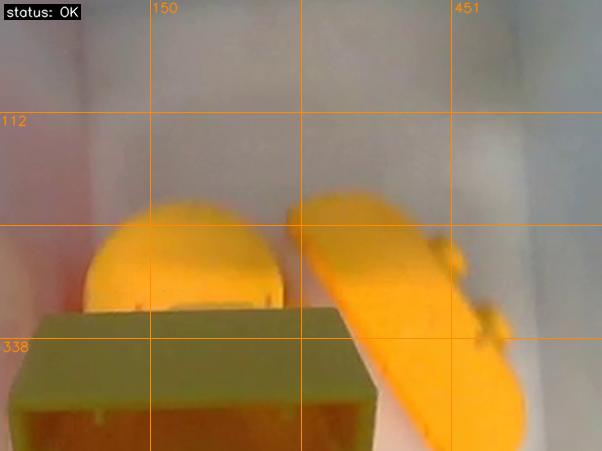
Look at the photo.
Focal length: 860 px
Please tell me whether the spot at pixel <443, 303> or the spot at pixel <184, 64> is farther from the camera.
It would be the spot at pixel <184, 64>.

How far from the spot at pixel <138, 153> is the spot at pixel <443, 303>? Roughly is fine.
approx 80 mm

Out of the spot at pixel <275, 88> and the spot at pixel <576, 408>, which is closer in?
The nearer one is the spot at pixel <576, 408>.

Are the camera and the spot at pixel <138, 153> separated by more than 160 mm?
Yep

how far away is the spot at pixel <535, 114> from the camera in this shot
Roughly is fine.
187 mm.

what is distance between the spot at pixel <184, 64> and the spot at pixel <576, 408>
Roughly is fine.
112 mm or so.

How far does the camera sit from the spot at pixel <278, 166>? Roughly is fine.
I'd say 198 mm.

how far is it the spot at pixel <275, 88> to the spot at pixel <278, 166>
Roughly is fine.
About 18 mm, straight-line.

